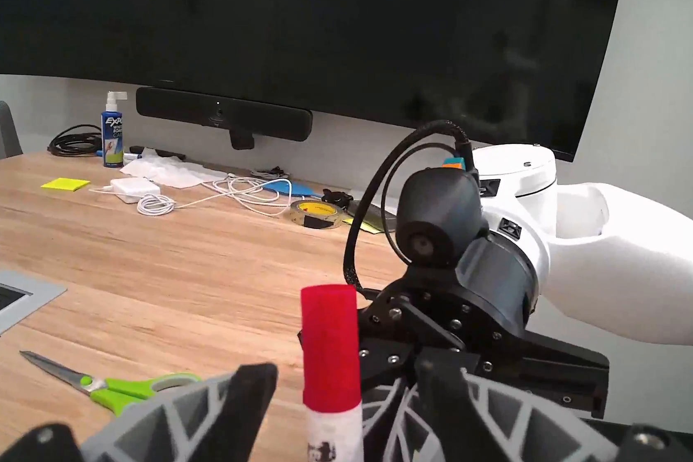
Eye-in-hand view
<question>What would the red cap located at (329, 351) measure tip to tip?
[A] 0.04 m [B] 0.02 m [C] 0.15 m [D] 0.07 m</question>
<answer>[A] 0.04 m</answer>
<question>Which of the red cap located at (329, 351) and the scissors located at (113, 393) is at the greater distance from the camera?
[A] the red cap [B] the scissors</question>
<answer>[B] the scissors</answer>
<question>Can the hand, opened 0.03 m, get around the red cap located at (329, 351)?
[A] No [B] Yes</question>
<answer>[B] Yes</answer>
